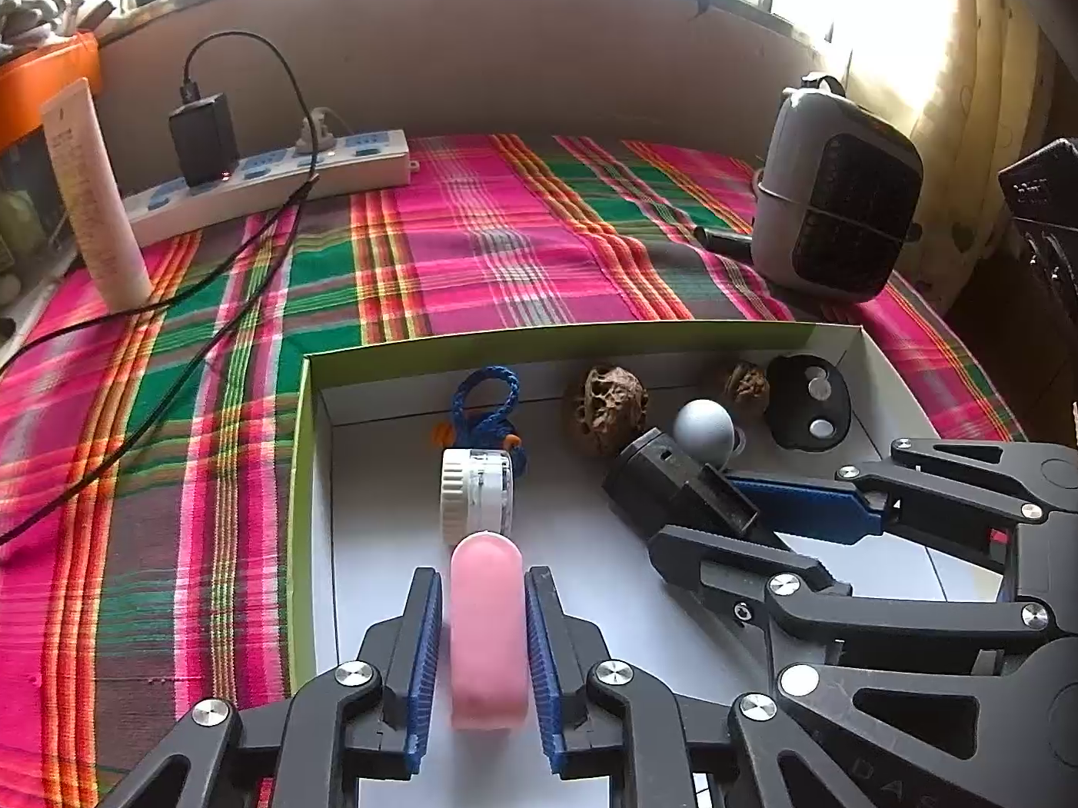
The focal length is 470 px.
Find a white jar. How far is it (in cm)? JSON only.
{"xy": [476, 490], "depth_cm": 12.2}
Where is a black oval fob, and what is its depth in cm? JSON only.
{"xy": [807, 400], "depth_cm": 15.7}
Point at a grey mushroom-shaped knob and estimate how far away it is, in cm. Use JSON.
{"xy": [703, 423], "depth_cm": 14.2}
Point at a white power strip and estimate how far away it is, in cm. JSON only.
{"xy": [266, 177], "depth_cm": 26.3}
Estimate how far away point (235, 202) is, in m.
0.266
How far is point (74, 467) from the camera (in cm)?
15.1
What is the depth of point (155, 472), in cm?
15.3
